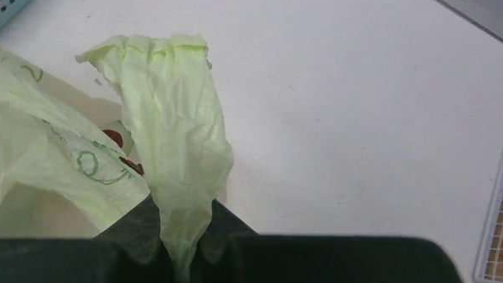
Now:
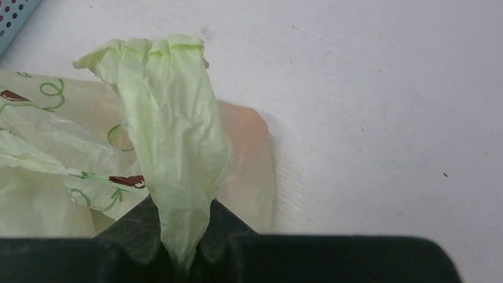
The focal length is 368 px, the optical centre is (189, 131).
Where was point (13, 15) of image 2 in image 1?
[2, 8]
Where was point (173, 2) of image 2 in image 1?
[176, 33]
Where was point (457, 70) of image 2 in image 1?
[432, 162]
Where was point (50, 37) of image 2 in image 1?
[39, 39]
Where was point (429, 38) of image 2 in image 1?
[413, 126]
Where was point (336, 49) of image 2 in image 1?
[327, 118]
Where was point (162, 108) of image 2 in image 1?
moved
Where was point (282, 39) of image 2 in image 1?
[279, 96]
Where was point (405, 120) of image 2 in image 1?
[379, 201]
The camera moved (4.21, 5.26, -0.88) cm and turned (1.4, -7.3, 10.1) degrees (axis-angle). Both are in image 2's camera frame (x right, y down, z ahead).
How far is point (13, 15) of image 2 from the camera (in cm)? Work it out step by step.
Same point in image 1: (2, 8)
Lens distortion: small
Corrected for the turn = (2, 8) rotated by (-1.4, 7.3, -10.1) degrees = (42, 53)
Parallax in y = 53 - 15 = 38 px
Pixels from centre = 53 - 131 = -78 px
Depth = (focal length * move down - pixels from centre * move ahead) / parallax = (368 * 5.26 - (-78) * (-0.88)) / 38 = (1935.68 - 68.64) / 38 = 1867.04 / 38 = 49.1 cm
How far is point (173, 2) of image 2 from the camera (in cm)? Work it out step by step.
Same point in image 1: (176, 33)
Lens distortion: small
Corrected for the turn = (176, 33) rotated by (-1.4, 7.3, -10.1) degrees = (207, 42)
Parallax in y = 42 - 2 = 40 px
Pixels from centre = 42 - 131 = -89 px
Depth = (focal length * move down - pixels from centre * move ahead) / parallax = (368 * 5.26 - (-89) * (-0.88)) / 40 = (1935.68 - 78.32) / 40 = 1857.36 / 40 = 46.4 cm
